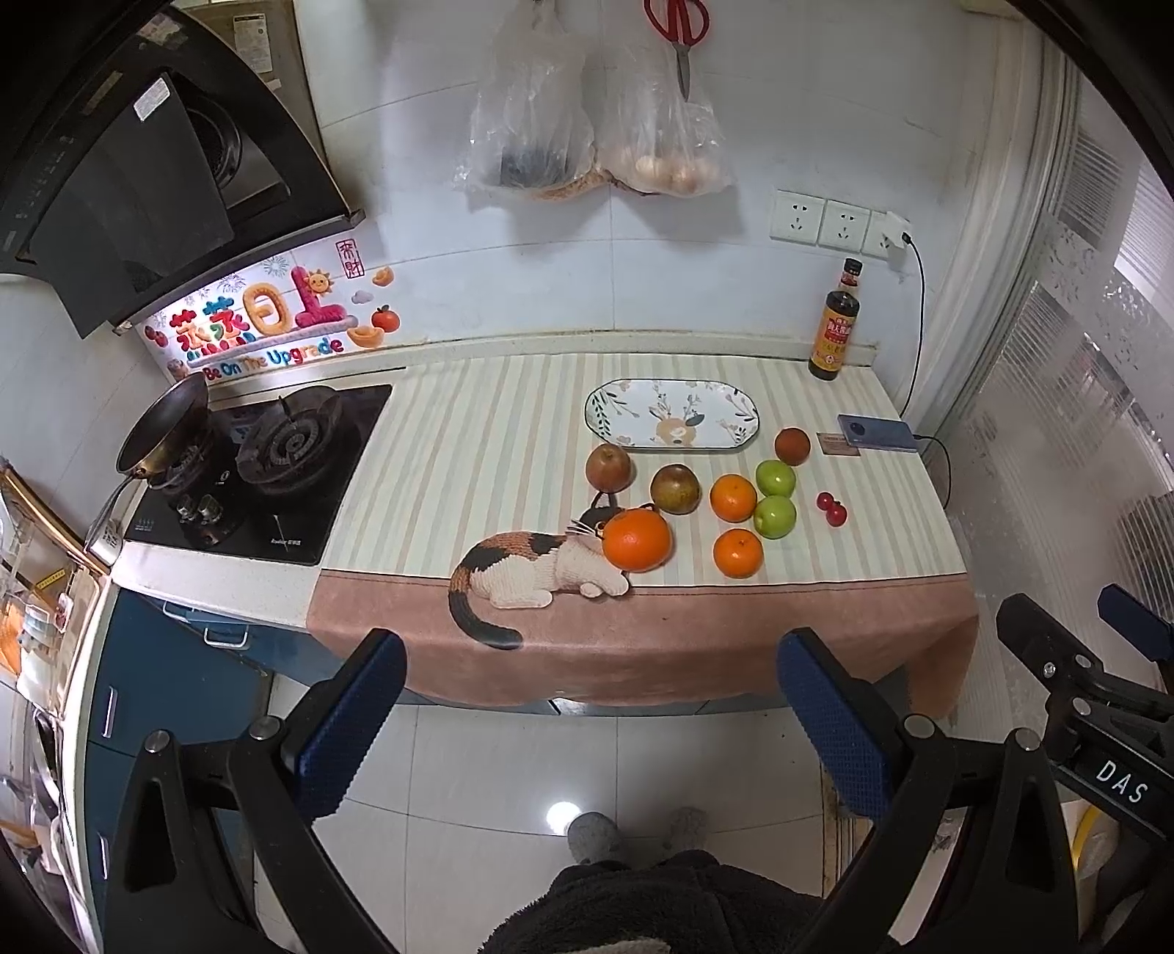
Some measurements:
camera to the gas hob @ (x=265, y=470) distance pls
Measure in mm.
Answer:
About 666 mm from the camera.
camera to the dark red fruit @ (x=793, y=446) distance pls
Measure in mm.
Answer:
About 617 mm from the camera.
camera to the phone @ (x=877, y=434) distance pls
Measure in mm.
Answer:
About 671 mm from the camera.
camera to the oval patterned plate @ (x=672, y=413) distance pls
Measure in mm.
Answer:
About 713 mm from the camera.
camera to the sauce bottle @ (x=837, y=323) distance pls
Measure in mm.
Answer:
About 666 mm from the camera.
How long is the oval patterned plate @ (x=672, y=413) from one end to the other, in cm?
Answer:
Maybe 28.5 cm.
